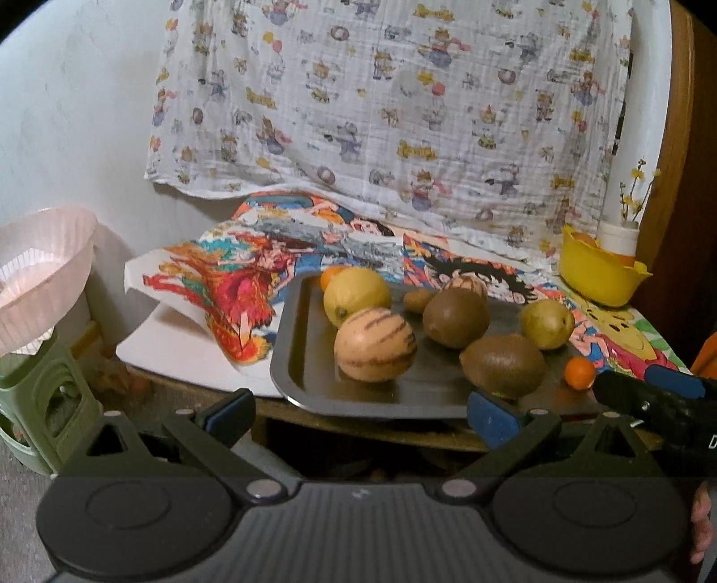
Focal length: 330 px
quick one: x, y, z of the brown kiwi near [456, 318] from the camera in inches? axes x right, y down, z forward. (3.2, 0.3, 10.9)
Write the position of the round tan brown-striped melon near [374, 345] relative to the camera as x, y, z, in inches, using the axes x right, y down, z forward. (0.3, 0.8, 8.0)
